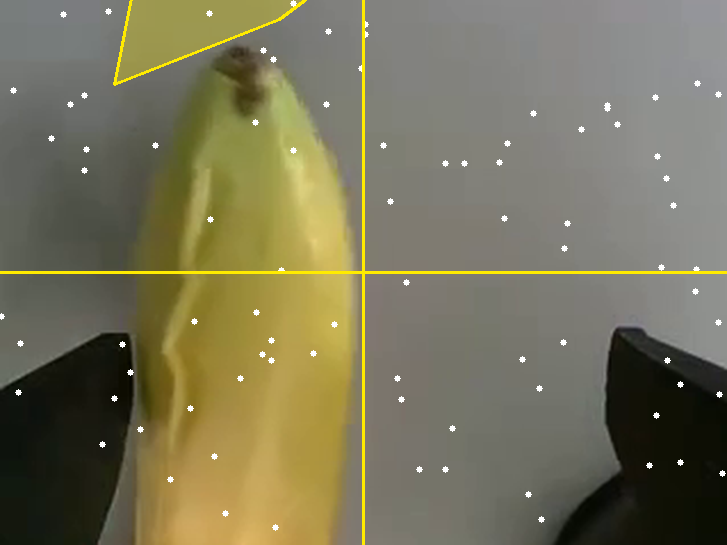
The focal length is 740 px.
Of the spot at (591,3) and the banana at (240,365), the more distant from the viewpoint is the spot at (591,3).
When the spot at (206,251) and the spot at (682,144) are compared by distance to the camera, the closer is the spot at (206,251).
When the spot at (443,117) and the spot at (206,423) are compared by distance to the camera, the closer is the spot at (206,423).
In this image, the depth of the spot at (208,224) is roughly 90 mm.
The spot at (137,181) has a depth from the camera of 110 mm.
